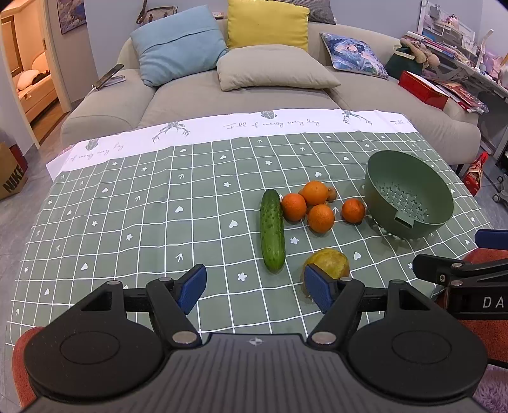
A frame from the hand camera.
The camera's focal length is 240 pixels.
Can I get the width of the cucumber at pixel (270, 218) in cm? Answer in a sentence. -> Side to side, the width of the cucumber at pixel (270, 218) is about 3.5 centimetres.
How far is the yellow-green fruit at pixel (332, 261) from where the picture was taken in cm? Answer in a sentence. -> The depth of the yellow-green fruit at pixel (332, 261) is 28.6 centimetres.
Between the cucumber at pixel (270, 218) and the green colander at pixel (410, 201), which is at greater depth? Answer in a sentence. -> In terms of distance to the camera, between the cucumber at pixel (270, 218) and the green colander at pixel (410, 201) the larger belongs to the green colander.
